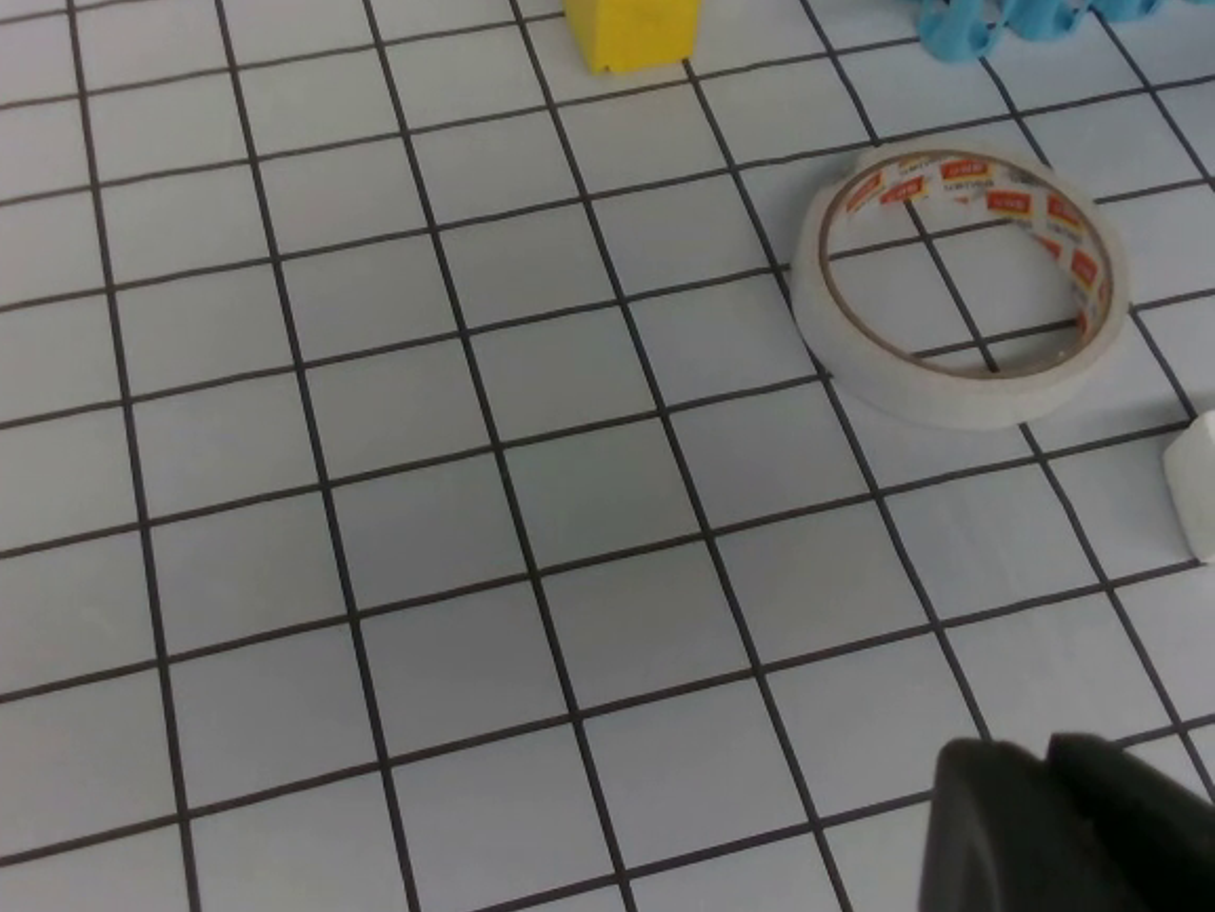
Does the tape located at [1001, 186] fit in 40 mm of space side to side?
No.
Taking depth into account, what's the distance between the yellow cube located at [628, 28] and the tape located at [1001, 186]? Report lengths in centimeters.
Roughly 13.5 cm.
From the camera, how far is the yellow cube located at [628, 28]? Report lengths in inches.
Roughly 17.3 in.
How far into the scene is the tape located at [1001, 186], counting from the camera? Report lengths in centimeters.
Roughly 41.2 cm.
